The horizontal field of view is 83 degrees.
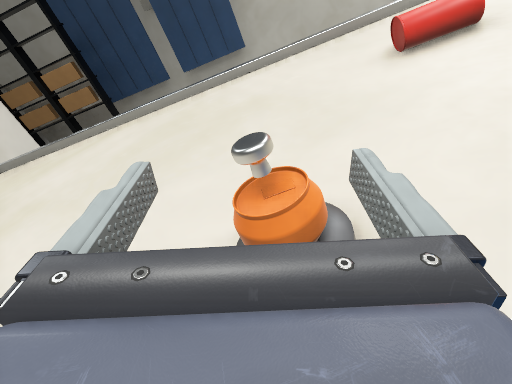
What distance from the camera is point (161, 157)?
55.2 cm

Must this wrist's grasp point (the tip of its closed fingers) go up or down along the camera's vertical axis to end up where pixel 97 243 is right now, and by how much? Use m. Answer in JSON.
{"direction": "down", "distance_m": 0.031}

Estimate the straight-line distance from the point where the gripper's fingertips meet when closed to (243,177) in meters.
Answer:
0.21

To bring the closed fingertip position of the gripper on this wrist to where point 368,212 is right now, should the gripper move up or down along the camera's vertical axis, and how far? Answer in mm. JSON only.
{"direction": "down", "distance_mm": 22}

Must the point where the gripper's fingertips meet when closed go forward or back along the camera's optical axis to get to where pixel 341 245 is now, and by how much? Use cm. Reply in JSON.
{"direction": "back", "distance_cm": 8.8}

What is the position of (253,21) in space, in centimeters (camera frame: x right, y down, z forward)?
(-5.0, -339.1, 573.7)

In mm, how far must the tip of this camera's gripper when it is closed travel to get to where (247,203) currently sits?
50

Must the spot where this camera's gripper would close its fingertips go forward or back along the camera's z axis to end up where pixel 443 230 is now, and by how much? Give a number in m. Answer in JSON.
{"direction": "back", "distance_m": 0.067}

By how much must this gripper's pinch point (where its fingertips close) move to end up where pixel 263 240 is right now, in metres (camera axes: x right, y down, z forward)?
(0.008, 0.044, 0.028)

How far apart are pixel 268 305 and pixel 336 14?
6.83 meters

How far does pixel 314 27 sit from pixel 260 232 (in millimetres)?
6639

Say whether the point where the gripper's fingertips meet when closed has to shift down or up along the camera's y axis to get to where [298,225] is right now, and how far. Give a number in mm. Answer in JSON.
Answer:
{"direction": "down", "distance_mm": 34}

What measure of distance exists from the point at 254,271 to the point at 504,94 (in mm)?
377

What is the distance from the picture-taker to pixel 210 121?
2.055 ft

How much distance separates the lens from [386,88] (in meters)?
0.43

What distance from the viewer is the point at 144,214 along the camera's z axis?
5.77 inches

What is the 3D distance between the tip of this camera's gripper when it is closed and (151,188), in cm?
5.6

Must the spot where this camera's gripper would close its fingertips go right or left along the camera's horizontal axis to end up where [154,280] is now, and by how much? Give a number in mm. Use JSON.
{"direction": "left", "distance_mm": 22}

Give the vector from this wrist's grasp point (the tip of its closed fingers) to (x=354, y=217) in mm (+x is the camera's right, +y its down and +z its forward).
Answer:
(86, 34, 80)

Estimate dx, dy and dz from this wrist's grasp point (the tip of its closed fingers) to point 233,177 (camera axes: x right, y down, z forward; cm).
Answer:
(-2.7, -0.7, 21.7)
